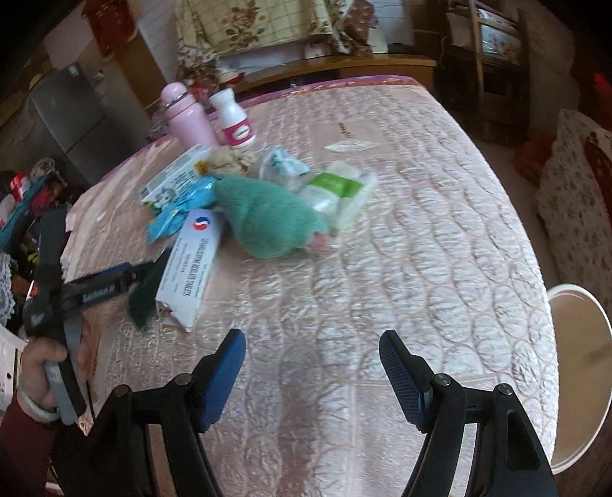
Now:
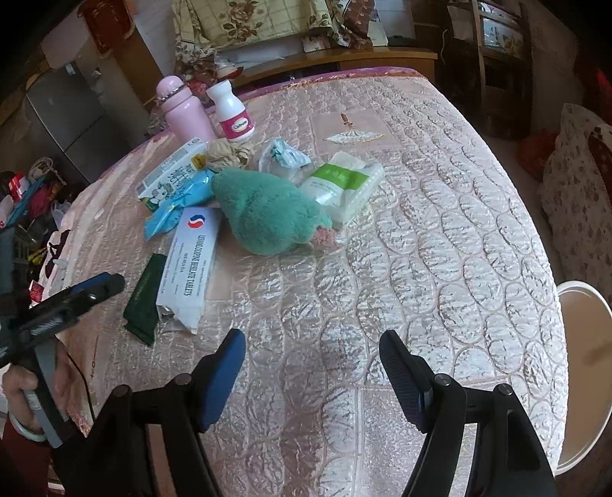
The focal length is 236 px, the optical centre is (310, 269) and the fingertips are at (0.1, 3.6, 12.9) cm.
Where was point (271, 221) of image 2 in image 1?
[271, 226]
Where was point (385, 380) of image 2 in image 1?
[377, 376]
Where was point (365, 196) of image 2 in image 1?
[360, 204]
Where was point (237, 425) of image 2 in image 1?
[237, 419]
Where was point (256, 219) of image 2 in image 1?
[257, 224]
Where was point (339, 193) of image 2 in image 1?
[335, 200]
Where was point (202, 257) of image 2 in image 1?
[204, 260]
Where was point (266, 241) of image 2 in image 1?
[267, 245]
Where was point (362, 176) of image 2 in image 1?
[357, 184]
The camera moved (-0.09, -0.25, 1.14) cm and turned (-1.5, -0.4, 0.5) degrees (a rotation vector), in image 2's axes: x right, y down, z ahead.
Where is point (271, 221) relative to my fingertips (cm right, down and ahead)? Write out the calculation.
In image 1: (271, 226)
Lens distortion: small
Corrected for the turn = (271, 226) rotated by (1.5, 0.4, -0.5) degrees = (272, 220)
Shift in x = 272 - 271 = 1 px, too small to triangulate
Depth ≈ 14.9 cm
Right of the camera = (x - centre x) · depth / focal length = (271 - 310) · 14.9 / 236 = -2.5 cm
Down from the camera = (y - centre y) · depth / focal length = (221 - 269) · 14.9 / 236 = -3.0 cm
Offset = (right, down, depth) - fingertips = (-2.5, -3.0, 14.9) - (0.1, 3.6, 12.9) = (-2.6, -6.6, 2.0) cm
Between the fingers? no
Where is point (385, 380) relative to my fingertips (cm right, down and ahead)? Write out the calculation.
In image 1: (377, 376)
Lens distortion: too large to triangulate
Depth ≈ 12.7 cm
Right of the camera ≈ 4.6 cm
Down from the camera ≈ 6.8 cm
Offset = (right, down, depth) - fingertips = (4.6, 6.8, 12.7) - (0.1, 3.6, 12.9) = (4.5, 3.2, -0.2) cm
Between the fingers? no
